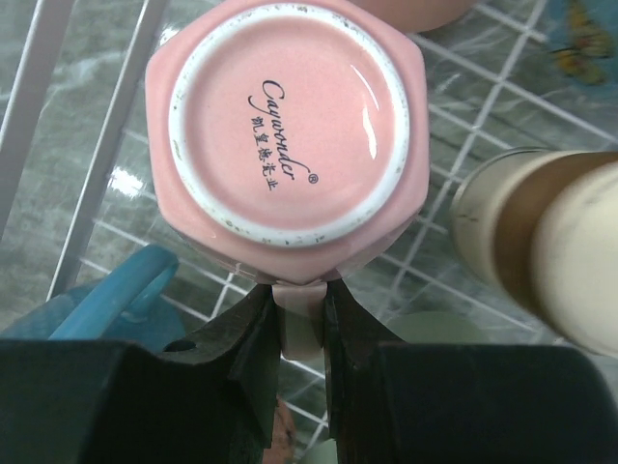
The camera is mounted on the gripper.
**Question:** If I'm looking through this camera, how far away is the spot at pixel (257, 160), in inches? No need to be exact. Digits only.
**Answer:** 3

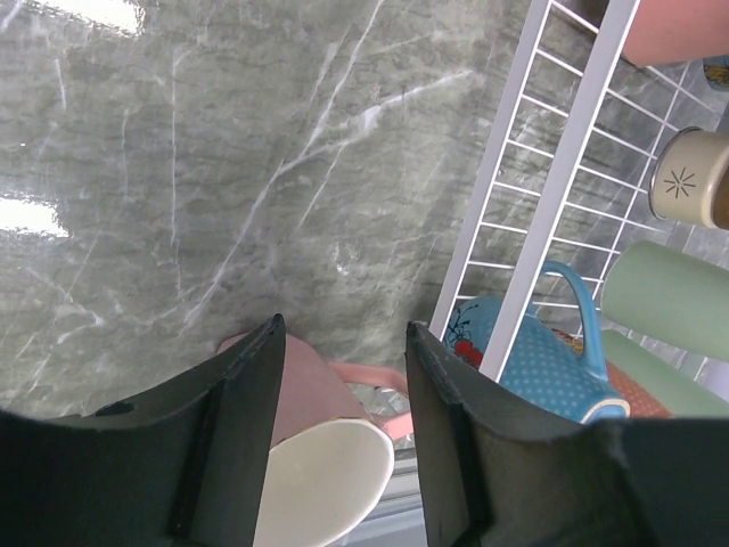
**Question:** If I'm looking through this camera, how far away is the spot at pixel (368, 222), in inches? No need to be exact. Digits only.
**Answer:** 12

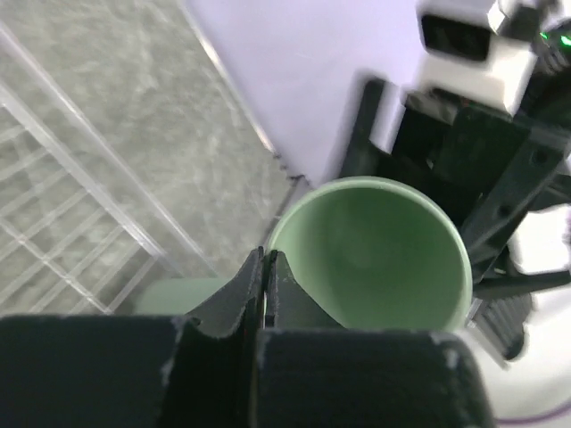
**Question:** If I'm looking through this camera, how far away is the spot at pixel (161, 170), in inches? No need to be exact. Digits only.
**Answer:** 20

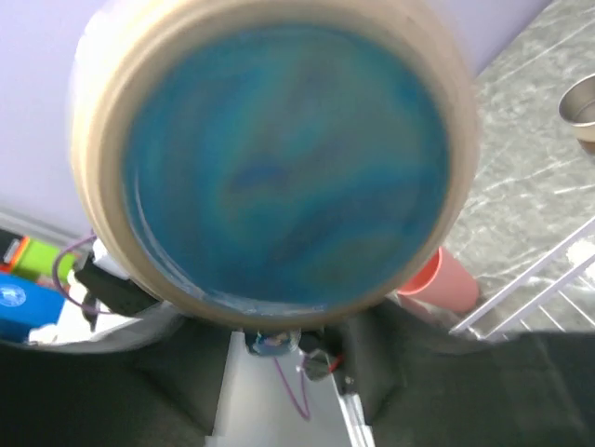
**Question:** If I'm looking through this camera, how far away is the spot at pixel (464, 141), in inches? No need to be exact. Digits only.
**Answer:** 3

